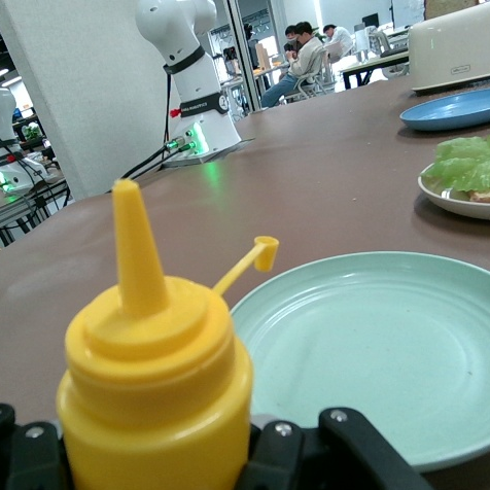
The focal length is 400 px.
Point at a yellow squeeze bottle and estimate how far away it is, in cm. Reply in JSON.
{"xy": [152, 400], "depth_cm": 8.2}
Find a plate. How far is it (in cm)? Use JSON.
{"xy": [418, 342], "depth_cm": 25.8}
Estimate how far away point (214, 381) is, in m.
0.088
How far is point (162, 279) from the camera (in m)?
0.093
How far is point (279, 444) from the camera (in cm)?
10.4
